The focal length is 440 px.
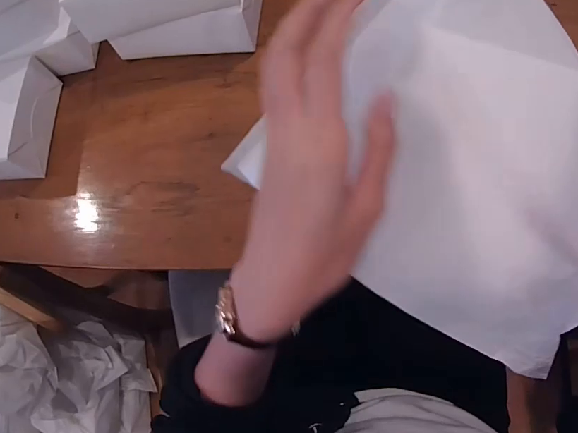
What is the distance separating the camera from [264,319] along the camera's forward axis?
9.03 inches

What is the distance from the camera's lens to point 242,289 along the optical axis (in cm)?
23.8

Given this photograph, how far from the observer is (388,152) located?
0.21m

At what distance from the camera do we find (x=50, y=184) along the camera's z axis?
44.5 cm

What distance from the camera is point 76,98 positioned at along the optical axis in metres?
0.47

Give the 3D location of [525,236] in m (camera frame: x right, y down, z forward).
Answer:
(0.152, 0.018, 0.253)

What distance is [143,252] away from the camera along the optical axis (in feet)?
1.34

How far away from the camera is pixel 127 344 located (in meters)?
0.68

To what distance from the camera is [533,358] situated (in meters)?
0.30

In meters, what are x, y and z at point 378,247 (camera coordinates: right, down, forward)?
(0.054, 0.020, 0.262)

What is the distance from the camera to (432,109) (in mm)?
239

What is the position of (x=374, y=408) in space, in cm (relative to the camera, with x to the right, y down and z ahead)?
(7.5, 18.8, 38.5)

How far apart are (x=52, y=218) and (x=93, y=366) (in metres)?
0.23
